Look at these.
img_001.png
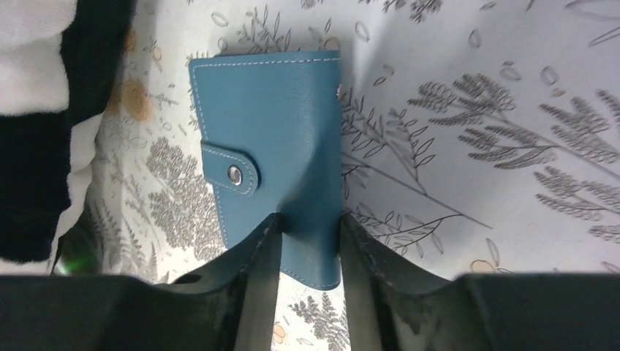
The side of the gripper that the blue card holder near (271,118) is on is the left.
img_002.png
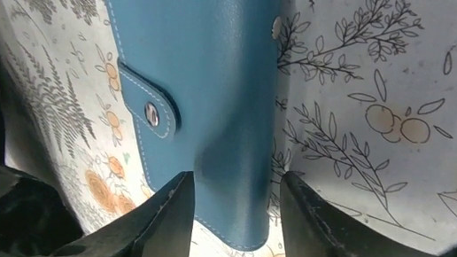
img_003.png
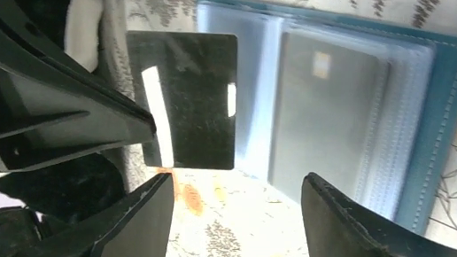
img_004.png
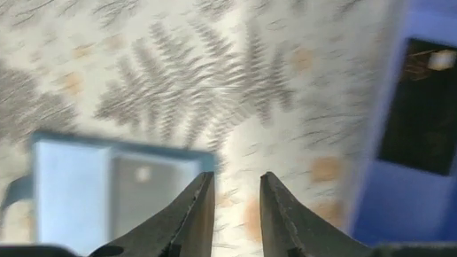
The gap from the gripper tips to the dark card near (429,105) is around 16.8 cm.
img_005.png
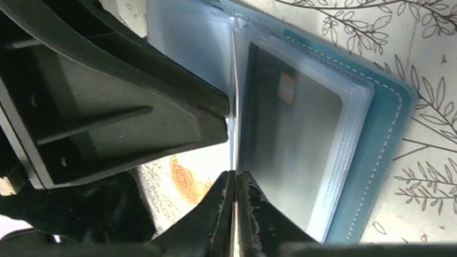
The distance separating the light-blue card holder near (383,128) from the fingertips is 5.7 cm.
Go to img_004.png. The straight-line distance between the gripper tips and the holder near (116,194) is 19.0 cm.
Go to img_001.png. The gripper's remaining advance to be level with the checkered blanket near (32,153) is 3.3 cm.
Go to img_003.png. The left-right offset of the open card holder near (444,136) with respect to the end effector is 7.9 cm right.
